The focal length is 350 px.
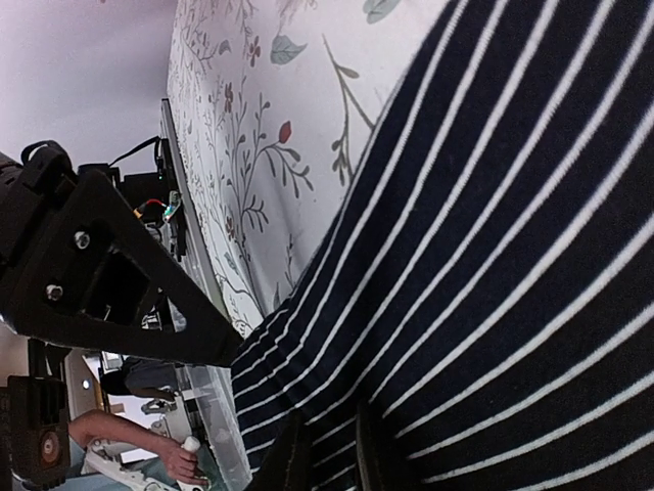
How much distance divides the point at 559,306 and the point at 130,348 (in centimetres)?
12.0

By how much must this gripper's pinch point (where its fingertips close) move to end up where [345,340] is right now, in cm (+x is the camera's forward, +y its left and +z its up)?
(0.2, -0.3, 2.5)

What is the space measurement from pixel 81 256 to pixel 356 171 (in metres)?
0.098

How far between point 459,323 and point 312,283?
5.5cm

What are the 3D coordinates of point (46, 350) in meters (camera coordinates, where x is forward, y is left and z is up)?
(0.118, 0.129, -0.049)

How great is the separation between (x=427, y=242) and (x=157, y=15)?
0.584 m

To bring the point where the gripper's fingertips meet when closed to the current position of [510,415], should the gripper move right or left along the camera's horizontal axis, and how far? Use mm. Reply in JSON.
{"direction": "right", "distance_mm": 33}

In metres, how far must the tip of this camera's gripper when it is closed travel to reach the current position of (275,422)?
0.020

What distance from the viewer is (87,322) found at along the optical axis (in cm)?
9.5

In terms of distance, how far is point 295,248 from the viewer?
0.129 meters

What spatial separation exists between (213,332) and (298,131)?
0.074 meters

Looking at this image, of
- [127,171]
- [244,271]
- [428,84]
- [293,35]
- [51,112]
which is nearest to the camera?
[428,84]

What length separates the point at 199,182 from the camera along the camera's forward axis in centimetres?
27.4

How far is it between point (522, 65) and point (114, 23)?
1.957ft

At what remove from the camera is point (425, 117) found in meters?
0.063

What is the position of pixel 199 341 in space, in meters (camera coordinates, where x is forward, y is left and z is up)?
(0.109, 0.044, -0.033)

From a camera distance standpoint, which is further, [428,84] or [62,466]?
[62,466]

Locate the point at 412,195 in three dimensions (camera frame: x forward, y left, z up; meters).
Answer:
(0.070, -0.017, 0.010)

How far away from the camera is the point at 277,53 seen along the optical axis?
123mm

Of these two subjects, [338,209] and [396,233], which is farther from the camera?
[338,209]

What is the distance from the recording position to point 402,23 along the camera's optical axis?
68 millimetres

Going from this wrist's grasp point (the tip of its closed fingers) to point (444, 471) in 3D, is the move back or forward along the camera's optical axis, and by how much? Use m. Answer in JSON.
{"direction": "back", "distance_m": 0.026}

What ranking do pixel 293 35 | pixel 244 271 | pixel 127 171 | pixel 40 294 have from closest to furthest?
pixel 40 294 < pixel 293 35 < pixel 244 271 < pixel 127 171

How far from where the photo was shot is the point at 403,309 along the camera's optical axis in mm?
76

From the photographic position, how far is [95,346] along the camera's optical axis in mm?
95

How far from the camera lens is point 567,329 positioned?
44mm

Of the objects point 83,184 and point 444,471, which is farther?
point 83,184
